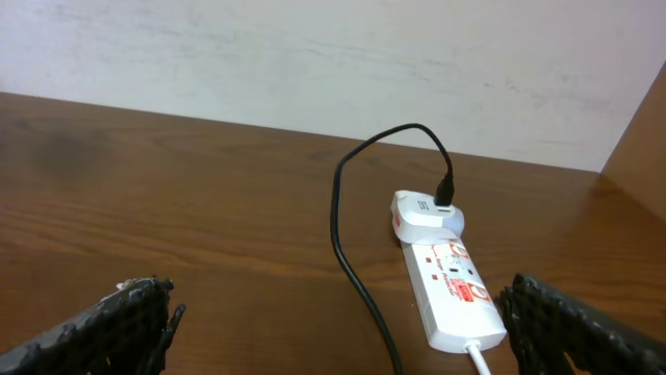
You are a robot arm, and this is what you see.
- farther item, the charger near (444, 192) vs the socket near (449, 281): The charger.
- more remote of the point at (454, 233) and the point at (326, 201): The point at (326, 201).
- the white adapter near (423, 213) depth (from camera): 13.4 in.
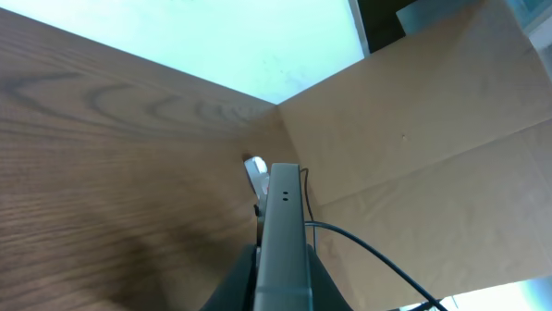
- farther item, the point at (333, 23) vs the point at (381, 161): The point at (381, 161).
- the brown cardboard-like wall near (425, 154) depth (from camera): 37.2 in.
